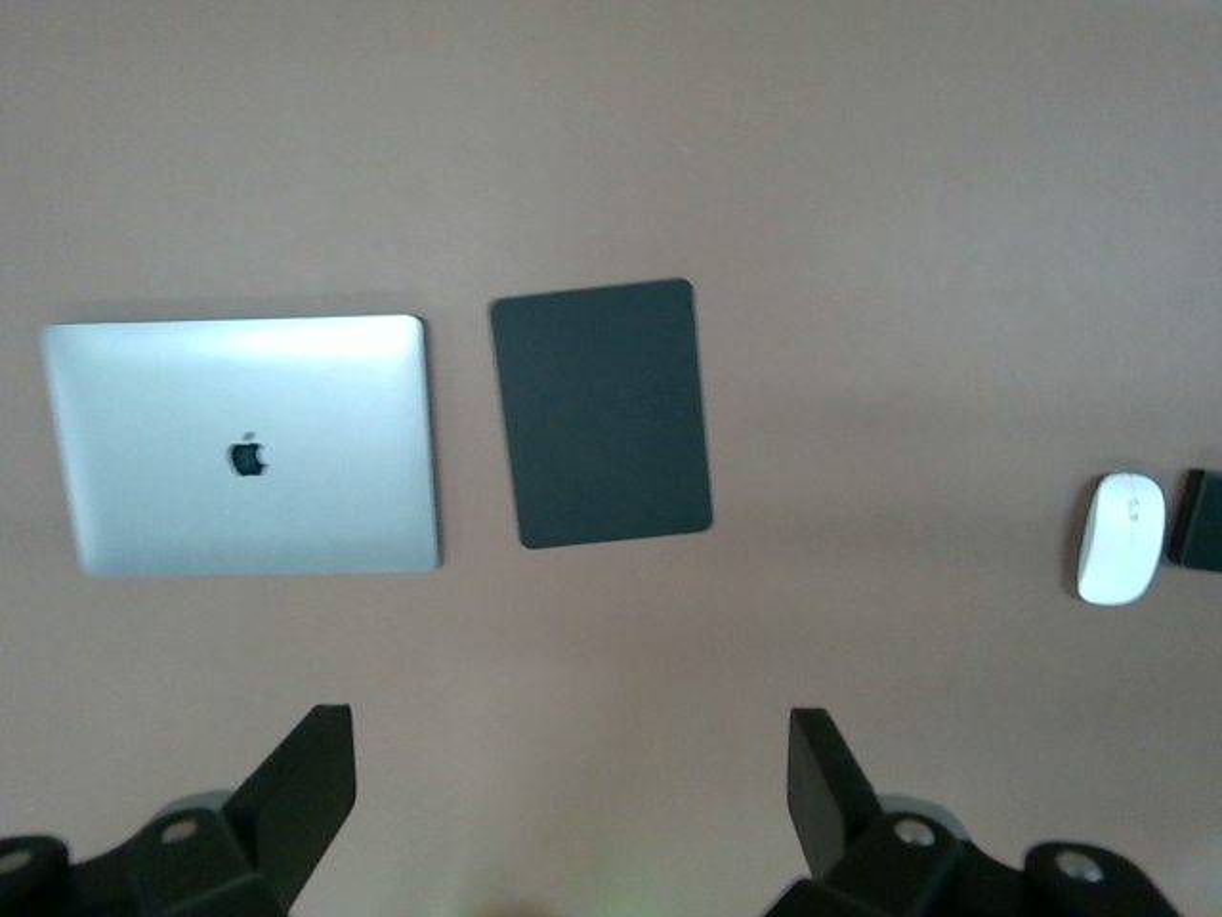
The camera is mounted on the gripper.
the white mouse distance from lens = 0.60 m.
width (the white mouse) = 0.06 m.
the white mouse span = 0.11 m.
